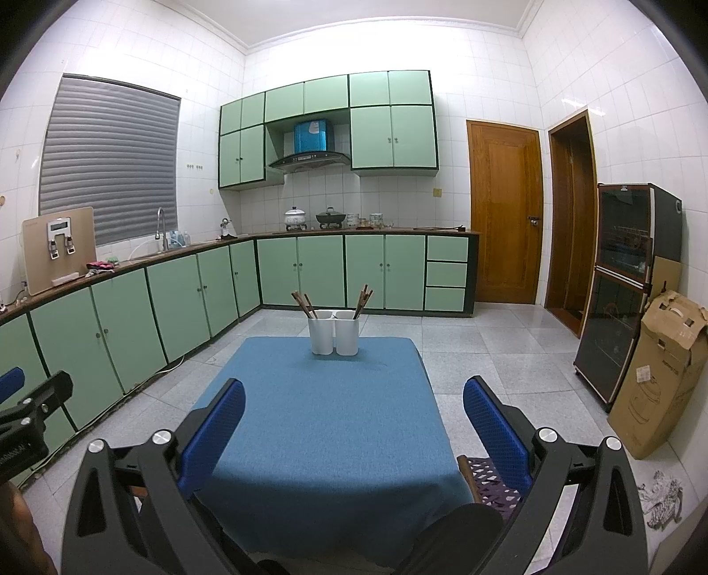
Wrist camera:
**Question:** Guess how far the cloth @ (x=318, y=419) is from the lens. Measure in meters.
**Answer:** The photo places the cloth @ (x=318, y=419) at a depth of 0.55m.

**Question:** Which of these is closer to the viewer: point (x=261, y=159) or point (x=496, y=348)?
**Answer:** Measured from the camera, the closer of point (x=261, y=159) and point (x=496, y=348) is point (x=496, y=348).

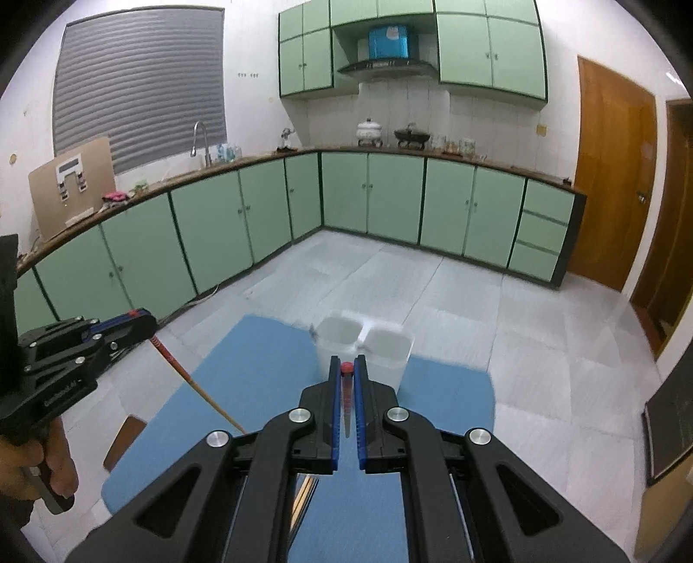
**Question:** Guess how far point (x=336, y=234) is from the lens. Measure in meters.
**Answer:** The photo places point (x=336, y=234) at a depth of 2.41m.

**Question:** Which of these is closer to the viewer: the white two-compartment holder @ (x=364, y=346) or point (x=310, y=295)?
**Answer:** Measured from the camera, the closer of the white two-compartment holder @ (x=364, y=346) and point (x=310, y=295) is the white two-compartment holder @ (x=364, y=346).

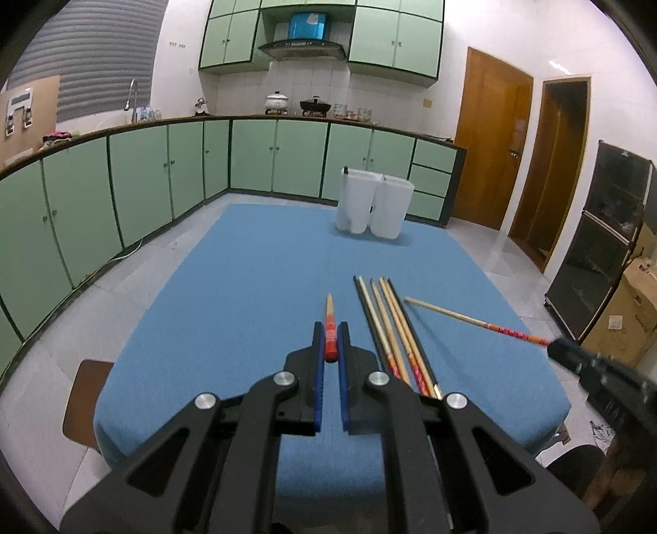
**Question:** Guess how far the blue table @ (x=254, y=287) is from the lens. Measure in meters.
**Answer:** The photo places the blue table @ (x=254, y=287) at a depth of 0.34m.

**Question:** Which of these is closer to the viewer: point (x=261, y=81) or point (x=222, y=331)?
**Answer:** Measured from the camera, the closer of point (x=261, y=81) and point (x=222, y=331) is point (x=222, y=331).

